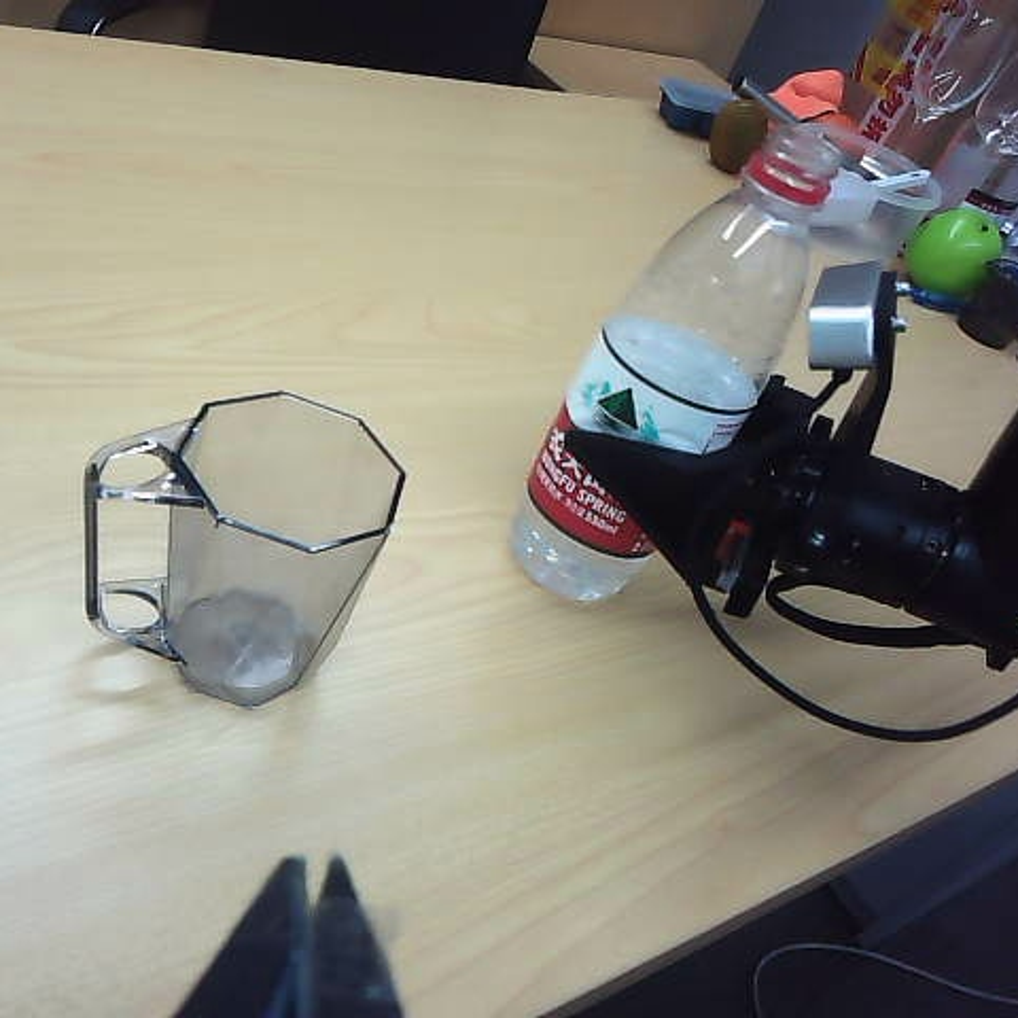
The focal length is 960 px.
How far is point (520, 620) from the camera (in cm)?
46.0
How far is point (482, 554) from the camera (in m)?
0.486
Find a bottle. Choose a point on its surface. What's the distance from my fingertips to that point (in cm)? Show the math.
Where the fingertips would meet: pixel (312, 897), depth ≈ 9.5 cm
Bottle: pixel (673, 372), depth ≈ 38.1 cm
Ahead = object depth - fingertip depth = 38.1 - 9.5 = 28.6 cm
Right of the fingertips ≈ 11.5 cm
Down from the fingertips ≈ -9.3 cm
Straight-line distance = √(ahead² + right² + down²) = √(28.6² + 11.5² + (-9.3)²) = 32.2 cm
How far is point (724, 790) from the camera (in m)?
0.422
